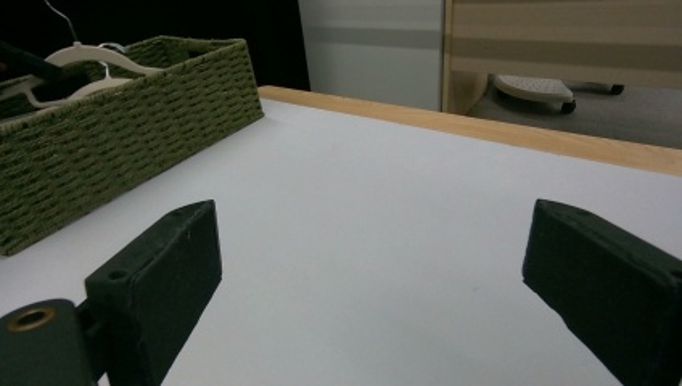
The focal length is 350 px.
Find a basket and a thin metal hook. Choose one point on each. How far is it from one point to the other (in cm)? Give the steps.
Basket: pixel (84, 150), depth ≈ 39.5 cm
Thin metal hook: pixel (69, 20), depth ≈ 93.4 cm
Offset in the image plane ≈ 60.3 cm
Depth offset = 93.4 - 39.5 = 53.9 cm
Distance = √(offset in the image plane² + depth offset²) = √(60.3² + 53.9²) = 80.9 cm
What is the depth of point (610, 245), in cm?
7.2
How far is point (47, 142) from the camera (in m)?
0.368
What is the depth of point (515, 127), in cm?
48.6
